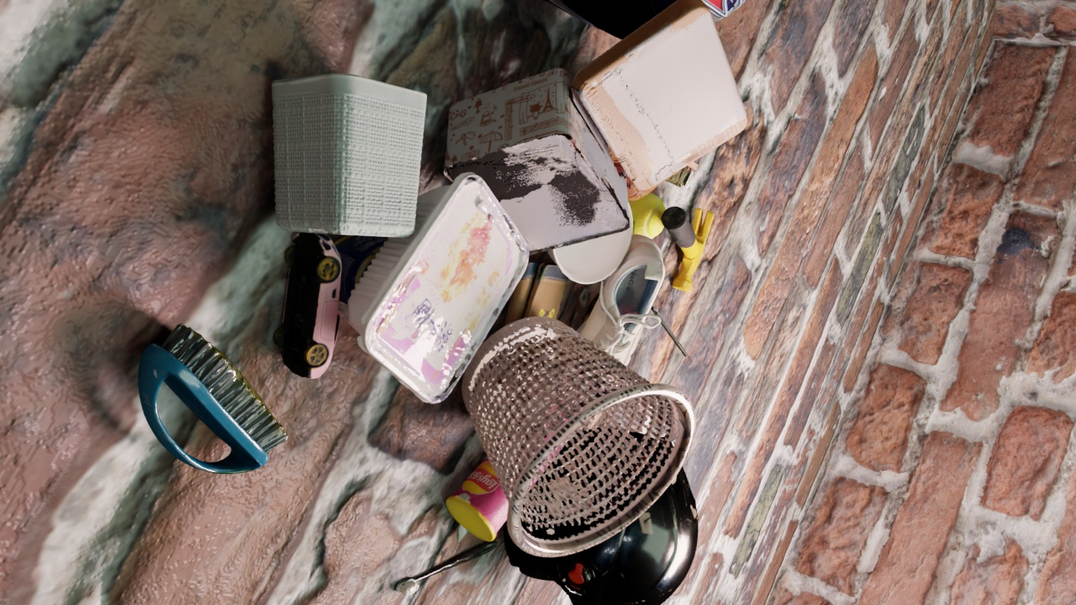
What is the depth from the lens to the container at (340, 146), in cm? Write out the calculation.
Edge pixels: (349, 74), (349, 235)
True size across the line of sight ≈ 12.3 cm
Apparent size = 235 - 74 = 161 px
Focal length ≈ 770 px
Depth = focal length × true size / apparent size = 770 × 12.3 / 161 = 58.8 cm
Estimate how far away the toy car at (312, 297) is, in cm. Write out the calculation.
Edge pixels: (322, 234), (299, 377)
True size across the line of sight ≈ 11.9 cm
Apparent size = √((322 - 299)² + (377 - 234)²) = 145 px
Depth = focal length × true size / apparent size = 770 × 11.9 / 145 = 63.2 cm
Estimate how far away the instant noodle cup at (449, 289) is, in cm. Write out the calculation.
Edge pixels: (495, 197), (383, 366)
True size across the line of sight ≈ 17.5 cm
Apparent size = √((495 - 383)² + (366 - 197)²) = 203 px
Depth = focal length × true size / apparent size = 770 × 17.5 / 203 = 66.4 cm
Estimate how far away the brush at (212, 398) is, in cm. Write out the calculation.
Edge pixels: (151, 344), (252, 470)
True size across the line of sight ≈ 12.2 cm
Apparent size = √((252 - 151)² + (470 - 344)²) = 161 px
Depth = focal length × true size / apparent size = 770 × 12.2 / 161 = 58.3 cm
